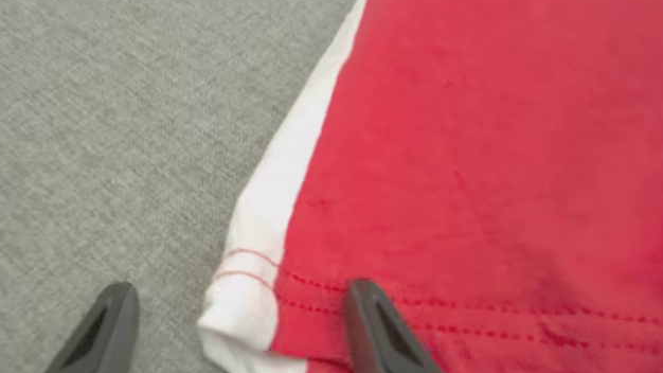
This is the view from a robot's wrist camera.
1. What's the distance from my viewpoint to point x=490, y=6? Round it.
15 centimeters
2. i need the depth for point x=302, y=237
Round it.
11 centimeters
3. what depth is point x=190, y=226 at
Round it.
11 centimeters
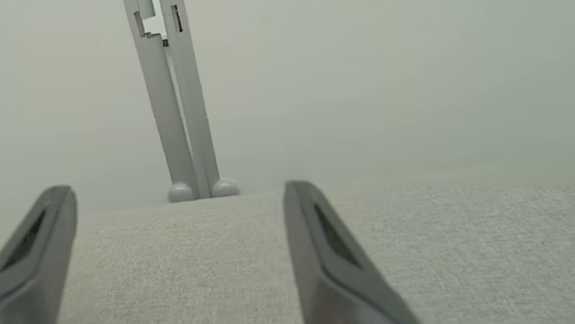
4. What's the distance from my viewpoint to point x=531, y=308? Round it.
31 centimeters
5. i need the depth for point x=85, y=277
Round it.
36 centimeters
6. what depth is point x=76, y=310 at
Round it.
33 centimeters
